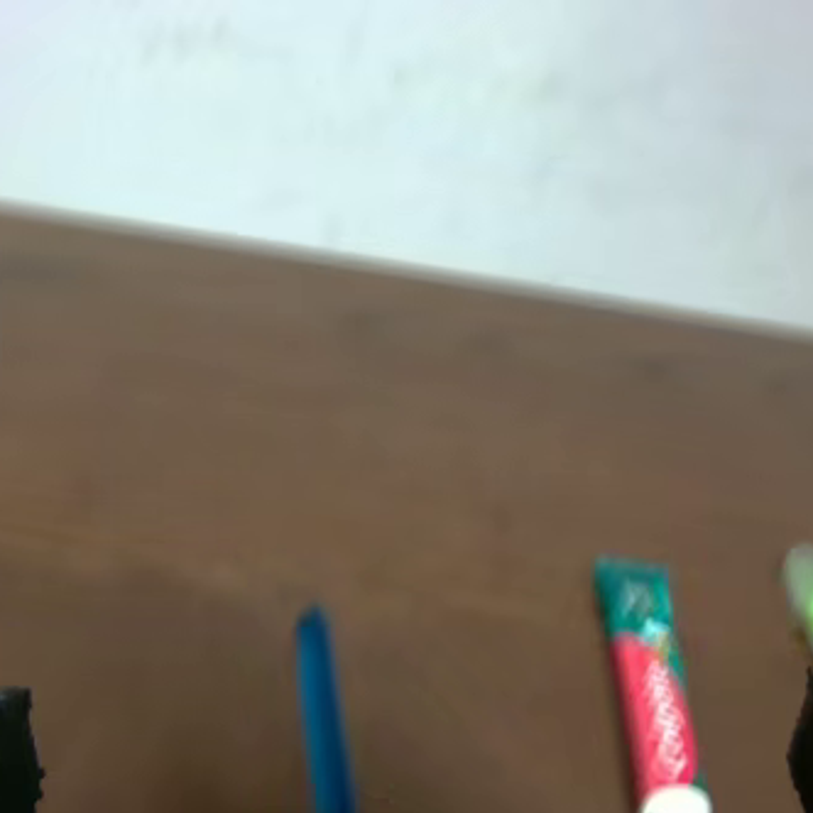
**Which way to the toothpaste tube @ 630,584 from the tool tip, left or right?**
Right.

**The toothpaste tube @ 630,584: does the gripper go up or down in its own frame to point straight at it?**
Down.

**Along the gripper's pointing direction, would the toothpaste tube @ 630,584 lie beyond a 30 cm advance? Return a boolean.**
False

